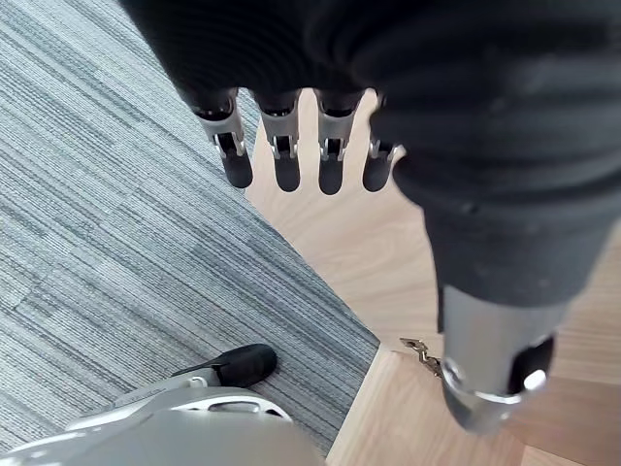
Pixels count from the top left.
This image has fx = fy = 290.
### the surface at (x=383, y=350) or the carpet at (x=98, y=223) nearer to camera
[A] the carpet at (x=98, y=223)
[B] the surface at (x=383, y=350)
A

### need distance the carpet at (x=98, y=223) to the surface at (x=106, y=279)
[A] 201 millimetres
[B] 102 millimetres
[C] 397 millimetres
B

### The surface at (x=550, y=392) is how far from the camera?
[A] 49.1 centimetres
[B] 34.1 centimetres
B

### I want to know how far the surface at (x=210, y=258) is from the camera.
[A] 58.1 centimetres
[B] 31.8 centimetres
A

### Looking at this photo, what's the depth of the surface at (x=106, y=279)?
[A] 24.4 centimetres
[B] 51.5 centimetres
B

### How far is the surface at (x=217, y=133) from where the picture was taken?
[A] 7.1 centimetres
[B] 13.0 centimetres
B

